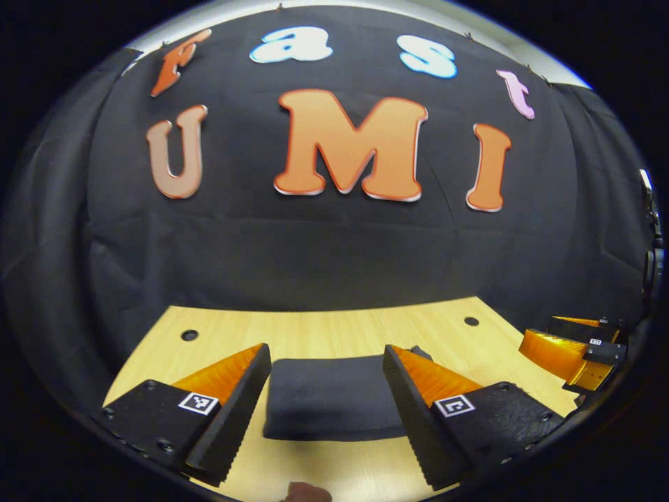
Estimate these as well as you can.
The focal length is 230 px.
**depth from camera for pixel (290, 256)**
22 inches

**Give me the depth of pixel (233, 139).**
17 inches

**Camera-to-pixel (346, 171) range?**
18 inches

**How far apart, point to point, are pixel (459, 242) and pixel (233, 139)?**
26 inches

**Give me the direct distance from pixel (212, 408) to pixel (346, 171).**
20 inches

